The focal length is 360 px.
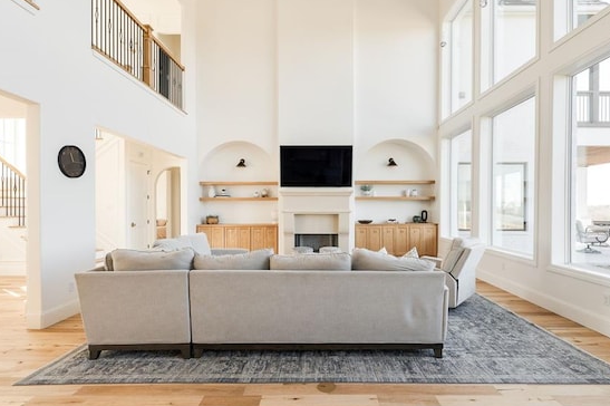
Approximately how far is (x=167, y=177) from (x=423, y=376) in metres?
9.12

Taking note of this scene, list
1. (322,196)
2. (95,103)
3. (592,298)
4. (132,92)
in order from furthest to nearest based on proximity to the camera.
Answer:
(322,196) → (132,92) → (95,103) → (592,298)

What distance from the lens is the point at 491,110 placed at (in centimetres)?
601

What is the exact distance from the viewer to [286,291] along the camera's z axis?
297cm

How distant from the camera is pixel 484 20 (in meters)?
6.32

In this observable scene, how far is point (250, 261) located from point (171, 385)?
42.4 inches

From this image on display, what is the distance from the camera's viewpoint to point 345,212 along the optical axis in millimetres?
8218

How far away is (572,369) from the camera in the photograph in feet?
9.05

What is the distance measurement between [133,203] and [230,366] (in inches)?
237

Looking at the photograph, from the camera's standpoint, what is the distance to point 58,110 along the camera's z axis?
161 inches

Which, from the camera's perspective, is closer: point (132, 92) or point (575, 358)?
point (575, 358)

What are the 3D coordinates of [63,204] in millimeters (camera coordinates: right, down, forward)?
(-2682, 22, 4098)

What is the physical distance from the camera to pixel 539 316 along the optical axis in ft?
13.5

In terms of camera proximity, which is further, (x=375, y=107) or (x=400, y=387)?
(x=375, y=107)

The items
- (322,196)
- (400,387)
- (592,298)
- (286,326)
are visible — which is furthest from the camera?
(322,196)

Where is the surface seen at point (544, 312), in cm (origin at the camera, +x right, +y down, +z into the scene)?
(288, 132, 424)

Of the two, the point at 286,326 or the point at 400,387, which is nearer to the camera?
the point at 400,387

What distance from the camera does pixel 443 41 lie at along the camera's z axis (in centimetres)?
838

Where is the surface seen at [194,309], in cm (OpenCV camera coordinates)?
(-91, 88, 300)

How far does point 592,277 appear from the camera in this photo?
3.66 meters

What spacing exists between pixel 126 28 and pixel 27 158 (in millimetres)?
3197

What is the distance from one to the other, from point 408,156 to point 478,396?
722 cm

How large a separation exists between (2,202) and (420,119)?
879cm
